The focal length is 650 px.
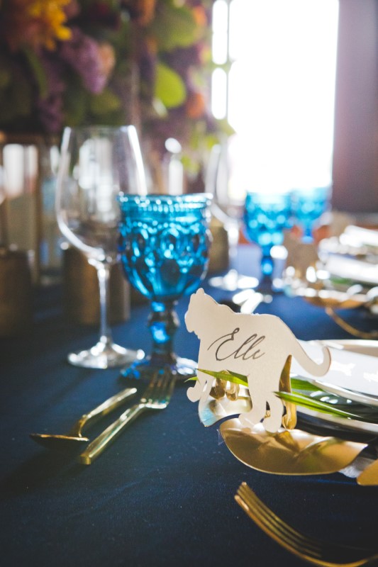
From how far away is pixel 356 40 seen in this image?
389 centimetres

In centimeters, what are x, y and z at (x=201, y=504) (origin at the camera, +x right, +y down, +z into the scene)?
(1, 14, 42)

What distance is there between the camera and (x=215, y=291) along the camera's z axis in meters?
1.22

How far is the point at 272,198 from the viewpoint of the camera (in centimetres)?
116

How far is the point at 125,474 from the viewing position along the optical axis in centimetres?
46

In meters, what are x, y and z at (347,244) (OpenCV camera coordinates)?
(0.37, -0.09, 1.49)

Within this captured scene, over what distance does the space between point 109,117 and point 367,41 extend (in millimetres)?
3109

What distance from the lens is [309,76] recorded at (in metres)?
4.22

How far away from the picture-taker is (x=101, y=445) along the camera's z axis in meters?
0.50

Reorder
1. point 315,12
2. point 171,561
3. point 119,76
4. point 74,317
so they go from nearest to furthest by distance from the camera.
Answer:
point 171,561
point 74,317
point 119,76
point 315,12

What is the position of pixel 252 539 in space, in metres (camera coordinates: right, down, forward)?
(0.04, 0.15, 0.38)

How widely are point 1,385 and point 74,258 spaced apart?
28cm

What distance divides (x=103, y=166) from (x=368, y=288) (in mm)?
475

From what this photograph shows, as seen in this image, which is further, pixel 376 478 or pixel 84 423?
pixel 84 423

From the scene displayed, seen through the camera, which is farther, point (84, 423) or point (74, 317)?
point (74, 317)

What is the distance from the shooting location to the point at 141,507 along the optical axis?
0.42 meters

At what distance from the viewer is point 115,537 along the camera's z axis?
0.38m

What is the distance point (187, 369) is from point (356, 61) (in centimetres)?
369

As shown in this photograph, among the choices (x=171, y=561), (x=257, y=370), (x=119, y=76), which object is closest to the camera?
(x=171, y=561)

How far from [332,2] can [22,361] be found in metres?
3.84

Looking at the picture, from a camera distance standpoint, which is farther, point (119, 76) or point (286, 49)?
point (286, 49)

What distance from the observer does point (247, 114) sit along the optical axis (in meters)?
4.45

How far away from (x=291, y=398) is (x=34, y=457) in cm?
21
